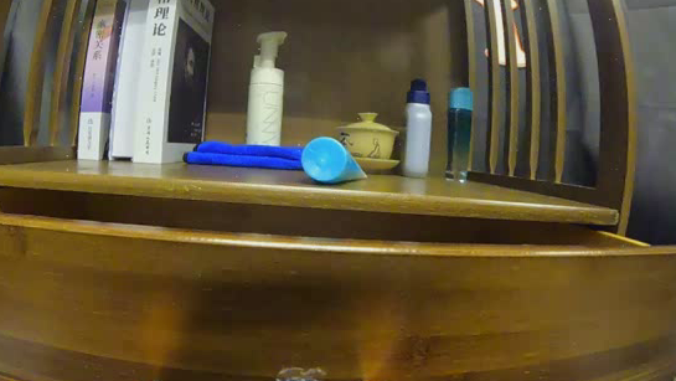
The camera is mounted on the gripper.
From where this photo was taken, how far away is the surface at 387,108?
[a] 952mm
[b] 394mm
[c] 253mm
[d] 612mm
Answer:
d
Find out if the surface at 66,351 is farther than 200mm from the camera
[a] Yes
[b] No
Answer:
b
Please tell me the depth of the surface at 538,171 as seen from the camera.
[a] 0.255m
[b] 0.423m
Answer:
b
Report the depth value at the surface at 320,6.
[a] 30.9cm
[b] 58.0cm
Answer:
b
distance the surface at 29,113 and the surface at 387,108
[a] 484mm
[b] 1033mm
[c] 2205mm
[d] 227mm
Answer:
a
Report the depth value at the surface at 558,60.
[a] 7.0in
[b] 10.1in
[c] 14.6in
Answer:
c
